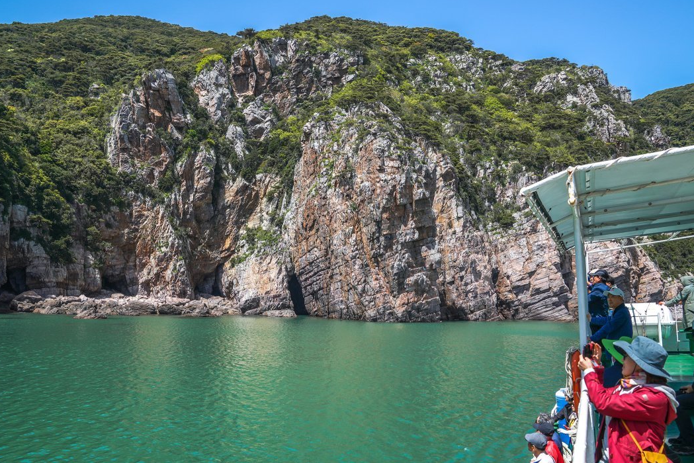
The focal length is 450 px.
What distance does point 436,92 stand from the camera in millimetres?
70782

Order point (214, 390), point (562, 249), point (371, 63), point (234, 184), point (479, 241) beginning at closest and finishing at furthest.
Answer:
point (562, 249) → point (214, 390) → point (479, 241) → point (234, 184) → point (371, 63)

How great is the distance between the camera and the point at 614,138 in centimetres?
5909

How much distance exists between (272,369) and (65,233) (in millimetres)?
41121

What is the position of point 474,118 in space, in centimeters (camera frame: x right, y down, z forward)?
(1798, -1583, 6259)

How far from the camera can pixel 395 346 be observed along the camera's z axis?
26.1 metres

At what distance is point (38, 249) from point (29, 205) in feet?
16.1

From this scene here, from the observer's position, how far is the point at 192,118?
6204 cm

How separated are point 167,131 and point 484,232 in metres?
42.0

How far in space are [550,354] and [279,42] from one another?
2469 inches

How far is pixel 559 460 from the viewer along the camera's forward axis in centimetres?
548

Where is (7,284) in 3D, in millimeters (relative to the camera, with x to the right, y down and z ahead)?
(-34452, 5427, 46071)

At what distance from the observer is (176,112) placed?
60146mm

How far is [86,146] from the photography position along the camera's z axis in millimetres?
56992

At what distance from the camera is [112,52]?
266 feet

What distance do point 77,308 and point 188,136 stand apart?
86.9ft

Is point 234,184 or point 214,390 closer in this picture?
point 214,390

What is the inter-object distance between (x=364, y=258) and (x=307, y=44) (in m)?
39.9

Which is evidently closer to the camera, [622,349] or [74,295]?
[622,349]

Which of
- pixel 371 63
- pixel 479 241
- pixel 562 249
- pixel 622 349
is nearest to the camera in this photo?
pixel 622 349

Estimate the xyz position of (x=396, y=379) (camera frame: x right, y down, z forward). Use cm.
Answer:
(191, 568, 1689)

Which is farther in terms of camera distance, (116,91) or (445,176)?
(116,91)

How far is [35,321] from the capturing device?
3453 cm
